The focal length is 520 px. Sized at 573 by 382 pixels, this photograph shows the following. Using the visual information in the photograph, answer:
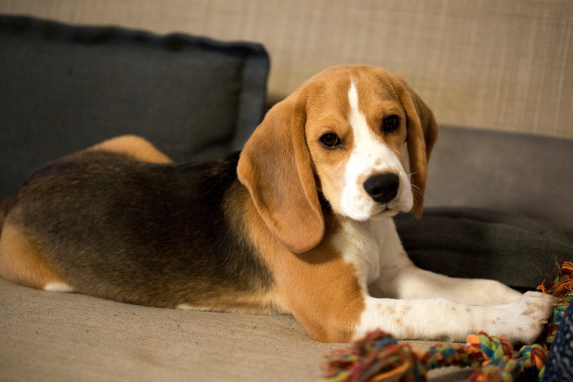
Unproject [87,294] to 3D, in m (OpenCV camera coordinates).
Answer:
(-0.91, 0.47, 2.38)

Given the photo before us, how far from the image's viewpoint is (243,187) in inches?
89.9

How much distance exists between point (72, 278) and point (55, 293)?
0.34 ft

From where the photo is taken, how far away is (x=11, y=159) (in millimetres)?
3328

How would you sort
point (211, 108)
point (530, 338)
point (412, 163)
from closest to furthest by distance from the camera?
point (530, 338), point (412, 163), point (211, 108)

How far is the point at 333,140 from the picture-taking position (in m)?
2.01

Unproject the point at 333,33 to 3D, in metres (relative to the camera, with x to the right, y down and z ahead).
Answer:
(0.33, -1.12, 3.73)

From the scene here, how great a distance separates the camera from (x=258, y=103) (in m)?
3.34

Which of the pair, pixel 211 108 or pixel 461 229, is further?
pixel 211 108

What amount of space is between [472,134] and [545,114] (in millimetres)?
698

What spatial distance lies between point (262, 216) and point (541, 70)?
248 centimetres

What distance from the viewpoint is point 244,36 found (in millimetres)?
3875

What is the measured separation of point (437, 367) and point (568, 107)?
8.87 ft

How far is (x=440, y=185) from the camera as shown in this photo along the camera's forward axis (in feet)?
10.2

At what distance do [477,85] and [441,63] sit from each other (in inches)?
11.3

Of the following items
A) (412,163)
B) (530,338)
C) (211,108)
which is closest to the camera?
(530,338)

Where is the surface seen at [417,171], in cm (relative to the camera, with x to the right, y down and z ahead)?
(54, -8, 215)

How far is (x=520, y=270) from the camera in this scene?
2.29 m

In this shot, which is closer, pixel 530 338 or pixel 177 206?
pixel 530 338

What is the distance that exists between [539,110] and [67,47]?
10.4 feet

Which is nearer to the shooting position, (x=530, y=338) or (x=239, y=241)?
(x=530, y=338)

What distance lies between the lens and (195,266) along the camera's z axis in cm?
223

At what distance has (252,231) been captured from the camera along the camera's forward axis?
86.7 inches
